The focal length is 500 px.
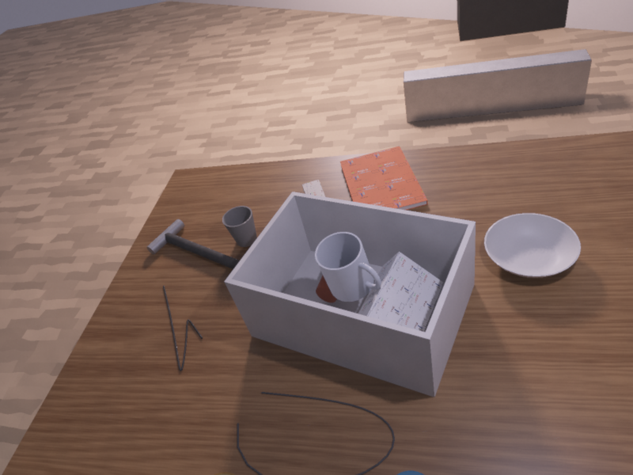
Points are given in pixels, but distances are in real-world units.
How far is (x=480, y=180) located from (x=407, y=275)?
43.0 cm

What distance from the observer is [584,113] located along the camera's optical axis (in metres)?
2.350

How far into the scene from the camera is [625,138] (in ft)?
3.980

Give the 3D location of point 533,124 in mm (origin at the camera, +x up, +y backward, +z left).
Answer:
(538, -2368, -1037)

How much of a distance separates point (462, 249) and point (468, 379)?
0.731ft

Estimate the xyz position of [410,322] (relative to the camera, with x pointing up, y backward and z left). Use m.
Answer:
(-0.149, -0.867, -0.164)

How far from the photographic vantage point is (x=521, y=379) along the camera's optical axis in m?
0.829

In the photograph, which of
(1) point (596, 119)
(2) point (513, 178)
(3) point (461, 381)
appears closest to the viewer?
(3) point (461, 381)

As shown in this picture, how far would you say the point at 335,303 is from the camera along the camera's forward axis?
3.353 ft

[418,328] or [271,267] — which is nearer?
[418,328]

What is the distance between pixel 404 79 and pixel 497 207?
1511 millimetres

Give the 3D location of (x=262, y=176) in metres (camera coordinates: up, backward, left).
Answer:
(0.175, -1.414, 0.154)

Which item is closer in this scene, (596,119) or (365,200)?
(365,200)

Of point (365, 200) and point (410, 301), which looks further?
point (365, 200)

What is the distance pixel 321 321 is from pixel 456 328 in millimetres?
259

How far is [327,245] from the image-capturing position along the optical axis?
91.9cm

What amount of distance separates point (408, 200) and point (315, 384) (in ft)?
1.668

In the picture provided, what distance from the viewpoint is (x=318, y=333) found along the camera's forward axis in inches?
34.20

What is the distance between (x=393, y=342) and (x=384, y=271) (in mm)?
191

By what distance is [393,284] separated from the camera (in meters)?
0.893

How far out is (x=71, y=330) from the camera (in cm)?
200.8

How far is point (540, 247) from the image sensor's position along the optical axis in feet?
3.337

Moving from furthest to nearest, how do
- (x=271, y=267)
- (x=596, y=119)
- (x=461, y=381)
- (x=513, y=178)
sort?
1. (x=596, y=119)
2. (x=513, y=178)
3. (x=271, y=267)
4. (x=461, y=381)
